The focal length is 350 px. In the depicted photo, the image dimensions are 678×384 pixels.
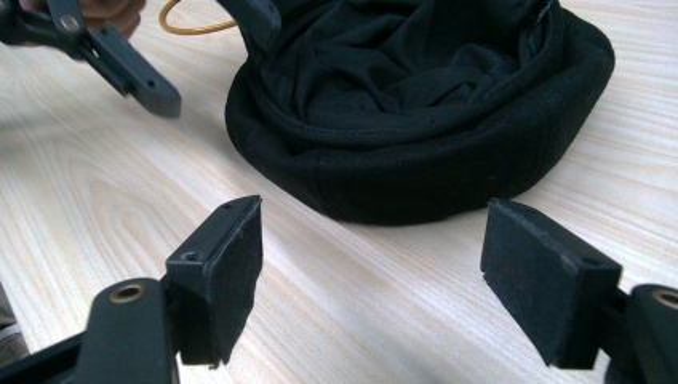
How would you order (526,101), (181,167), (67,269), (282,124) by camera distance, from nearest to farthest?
1. (526,101)
2. (282,124)
3. (67,269)
4. (181,167)

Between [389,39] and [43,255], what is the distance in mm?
251

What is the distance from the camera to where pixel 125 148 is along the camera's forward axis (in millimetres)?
264

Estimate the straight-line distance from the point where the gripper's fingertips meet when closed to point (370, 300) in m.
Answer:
0.061

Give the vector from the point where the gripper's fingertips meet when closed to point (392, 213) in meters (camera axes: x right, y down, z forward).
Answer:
(0.017, 0.004, 0.052)

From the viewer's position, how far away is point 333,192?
153mm

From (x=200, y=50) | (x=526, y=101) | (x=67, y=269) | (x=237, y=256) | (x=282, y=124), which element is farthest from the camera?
(x=200, y=50)

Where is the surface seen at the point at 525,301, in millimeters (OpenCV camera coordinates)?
(44, 26, 81)

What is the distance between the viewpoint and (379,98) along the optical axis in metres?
0.200

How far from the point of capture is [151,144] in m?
0.260

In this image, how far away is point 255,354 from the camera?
0.150m

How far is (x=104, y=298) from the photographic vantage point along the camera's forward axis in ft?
0.203

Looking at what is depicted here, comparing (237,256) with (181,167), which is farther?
(181,167)

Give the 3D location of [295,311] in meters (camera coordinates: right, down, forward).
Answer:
(-0.020, 0.055, 0.159)

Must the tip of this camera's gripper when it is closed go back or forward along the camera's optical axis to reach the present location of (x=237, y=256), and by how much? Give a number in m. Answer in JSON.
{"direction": "back", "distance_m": 0.033}

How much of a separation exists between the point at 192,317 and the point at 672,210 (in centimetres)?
20.1

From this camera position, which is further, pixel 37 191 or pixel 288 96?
pixel 37 191

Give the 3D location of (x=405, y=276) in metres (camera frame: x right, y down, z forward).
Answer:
(0.031, 0.039, 0.160)

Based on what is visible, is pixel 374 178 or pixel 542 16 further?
pixel 542 16

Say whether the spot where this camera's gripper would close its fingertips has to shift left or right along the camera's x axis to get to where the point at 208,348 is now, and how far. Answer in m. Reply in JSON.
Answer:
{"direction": "left", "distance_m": 0.035}

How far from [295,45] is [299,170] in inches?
4.93

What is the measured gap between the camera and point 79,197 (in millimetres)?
237

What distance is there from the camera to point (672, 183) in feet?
0.541

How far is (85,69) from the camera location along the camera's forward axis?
36.8cm

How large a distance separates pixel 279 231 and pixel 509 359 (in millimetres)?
121

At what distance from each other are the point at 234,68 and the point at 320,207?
0.197 meters

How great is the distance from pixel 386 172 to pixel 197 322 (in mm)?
93
